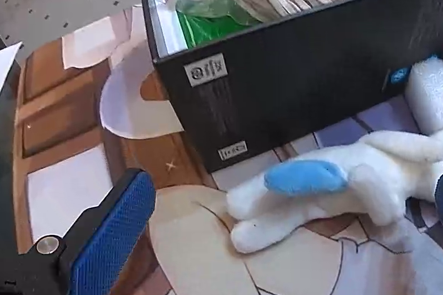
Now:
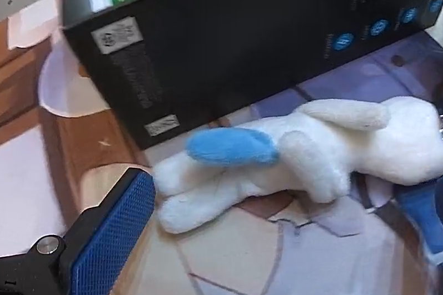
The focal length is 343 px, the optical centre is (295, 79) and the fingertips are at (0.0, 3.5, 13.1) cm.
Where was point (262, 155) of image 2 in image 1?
[331, 185]
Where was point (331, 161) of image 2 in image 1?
[392, 190]
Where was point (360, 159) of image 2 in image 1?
[416, 187]
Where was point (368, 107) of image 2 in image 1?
[426, 141]
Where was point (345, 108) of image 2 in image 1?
[405, 141]
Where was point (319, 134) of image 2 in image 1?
[381, 166]
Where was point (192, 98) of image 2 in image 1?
[261, 126]
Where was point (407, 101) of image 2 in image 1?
out of view
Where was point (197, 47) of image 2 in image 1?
[273, 81]
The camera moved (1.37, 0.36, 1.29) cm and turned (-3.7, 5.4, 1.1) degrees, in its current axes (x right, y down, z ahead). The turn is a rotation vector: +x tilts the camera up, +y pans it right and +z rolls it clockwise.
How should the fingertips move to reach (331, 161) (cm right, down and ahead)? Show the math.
Same point in image 1: (392, 190)
Lens distortion: too large to triangulate
Depth ≈ 11.7 cm
Right of the camera = (x - centre x) × depth / focal length = (331 - 295) × 11.7 / 343 = 1.2 cm
Down from the camera = (y - centre y) × depth / focal length = (161 - 79) × 11.7 / 343 = 2.8 cm
Offset = (right, down, depth) - fingertips = (1.2, 2.8, 11.7) - (0.0, 3.5, 13.1) = (1.2, -0.7, -1.4) cm
Is that point where the fingertips would close? yes
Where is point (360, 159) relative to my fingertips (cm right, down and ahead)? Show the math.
Same point in image 1: (416, 187)
Lens distortion: too large to triangulate
Depth ≈ 12.0 cm
Right of the camera ≈ 2.4 cm
Down from the camera ≈ 2.9 cm
Offset = (right, down, depth) - fingertips = (2.4, 2.9, 12.0) - (0.0, 3.5, 13.1) = (2.4, -0.6, -1.1) cm
Is that point where the fingertips would close? maybe
